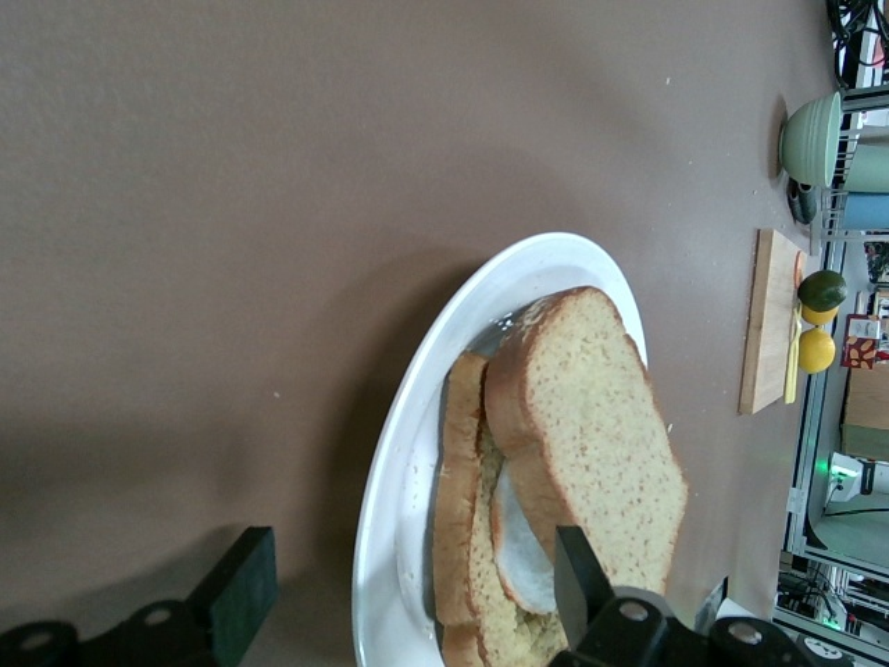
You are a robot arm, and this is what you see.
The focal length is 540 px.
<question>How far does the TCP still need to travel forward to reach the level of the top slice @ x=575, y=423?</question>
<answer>The top slice @ x=575, y=423 is 0.049 m ahead.</answer>
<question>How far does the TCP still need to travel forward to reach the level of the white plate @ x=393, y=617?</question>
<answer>The white plate @ x=393, y=617 is 0.022 m ahead.</answer>
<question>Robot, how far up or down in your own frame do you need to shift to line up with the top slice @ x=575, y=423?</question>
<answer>Offset is 0.025 m up.</answer>
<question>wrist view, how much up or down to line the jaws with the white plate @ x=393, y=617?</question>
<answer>That's 0.038 m down, gripper frame.</answer>
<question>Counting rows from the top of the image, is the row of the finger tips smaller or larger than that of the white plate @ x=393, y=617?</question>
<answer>The row number is smaller for the finger tips.</answer>
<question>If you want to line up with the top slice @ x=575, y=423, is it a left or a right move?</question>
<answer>Should be right.</answer>
